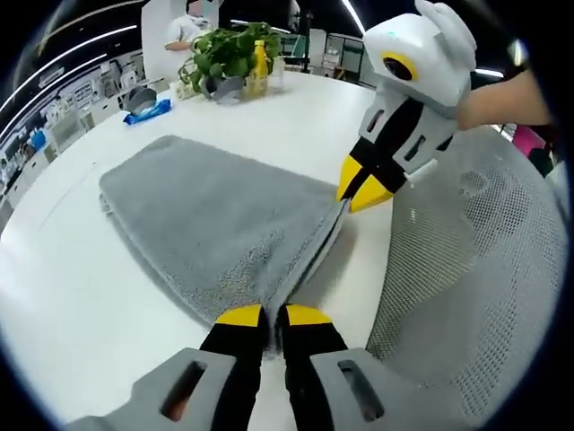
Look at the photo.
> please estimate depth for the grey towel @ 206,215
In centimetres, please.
Approx. 17.6 centimetres
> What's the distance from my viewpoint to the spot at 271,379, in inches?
Approx. 4.1 inches
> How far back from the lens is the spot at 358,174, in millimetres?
Approx. 159 millimetres
